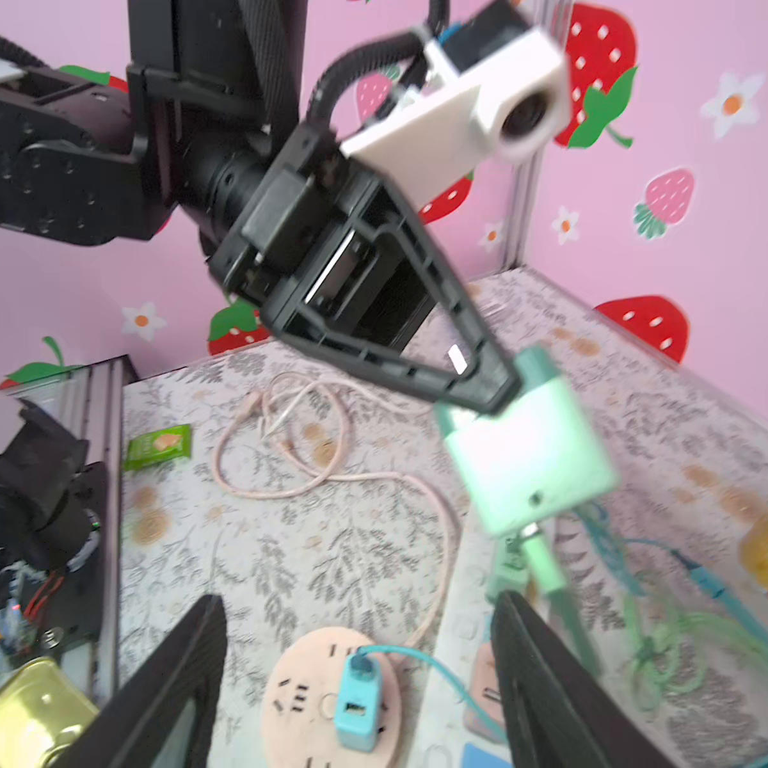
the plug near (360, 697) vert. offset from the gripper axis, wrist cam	Down 8.1 inches.
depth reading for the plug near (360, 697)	10.7 inches.
